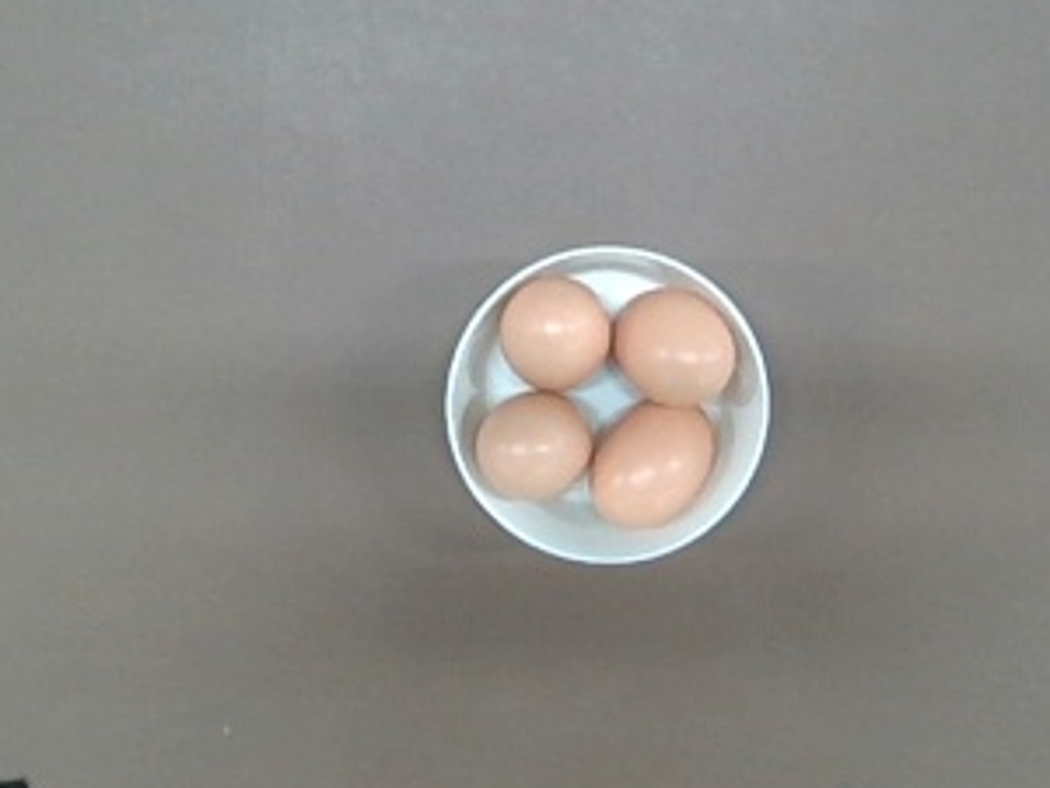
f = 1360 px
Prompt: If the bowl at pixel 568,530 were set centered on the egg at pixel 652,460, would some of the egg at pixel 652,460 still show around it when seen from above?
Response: No

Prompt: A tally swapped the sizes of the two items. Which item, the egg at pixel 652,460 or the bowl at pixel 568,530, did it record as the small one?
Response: The bowl

